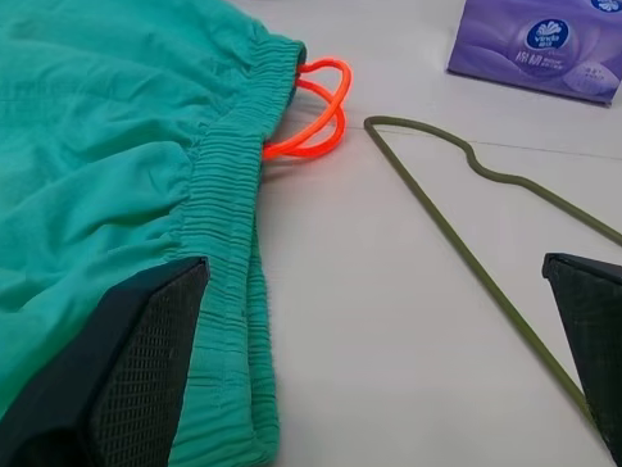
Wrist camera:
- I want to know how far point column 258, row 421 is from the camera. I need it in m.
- 0.14 m.
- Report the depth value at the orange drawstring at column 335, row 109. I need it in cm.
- 26 cm.
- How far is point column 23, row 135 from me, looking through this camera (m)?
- 0.23 m.
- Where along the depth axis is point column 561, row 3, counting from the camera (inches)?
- 13 in.
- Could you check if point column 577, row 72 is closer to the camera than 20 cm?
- No.
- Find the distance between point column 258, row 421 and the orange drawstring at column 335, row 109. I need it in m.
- 0.17 m.
